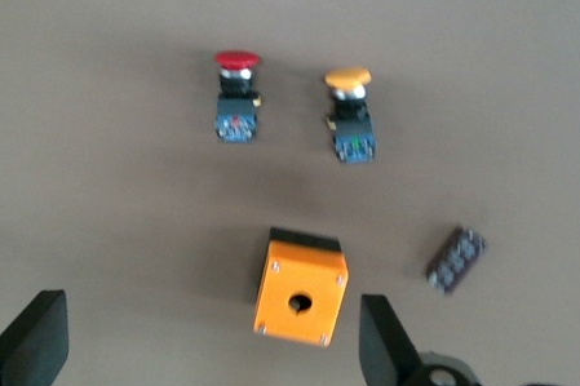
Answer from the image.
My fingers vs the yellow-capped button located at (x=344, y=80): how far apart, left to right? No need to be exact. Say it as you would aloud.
Right: ninety-four millimetres
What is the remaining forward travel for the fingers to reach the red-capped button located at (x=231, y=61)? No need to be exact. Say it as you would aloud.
Two hundred seventy-seven millimetres
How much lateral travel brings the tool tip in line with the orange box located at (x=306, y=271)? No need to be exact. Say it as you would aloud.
Right: sixty-three millimetres
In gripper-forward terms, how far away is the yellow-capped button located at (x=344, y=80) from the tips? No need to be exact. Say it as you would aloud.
Two hundred seventy-seven millimetres
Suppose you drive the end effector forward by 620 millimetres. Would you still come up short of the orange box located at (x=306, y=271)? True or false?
False
